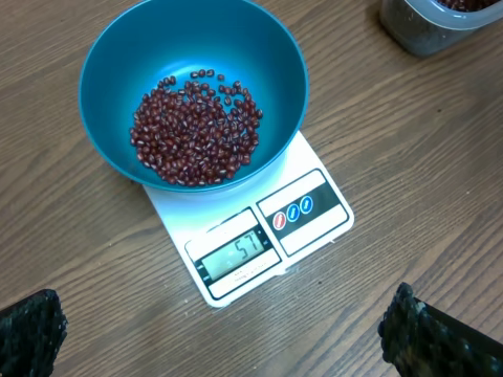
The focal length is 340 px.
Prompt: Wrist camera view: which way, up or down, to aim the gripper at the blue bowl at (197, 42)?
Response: up

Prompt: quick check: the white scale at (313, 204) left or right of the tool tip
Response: right

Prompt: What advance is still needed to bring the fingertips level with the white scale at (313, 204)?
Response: 20 centimetres

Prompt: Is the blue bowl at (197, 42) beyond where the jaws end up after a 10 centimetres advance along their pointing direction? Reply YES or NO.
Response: YES

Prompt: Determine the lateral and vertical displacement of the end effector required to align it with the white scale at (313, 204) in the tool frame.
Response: 8 centimetres to the right; 8 centimetres down

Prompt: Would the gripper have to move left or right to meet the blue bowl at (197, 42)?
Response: left

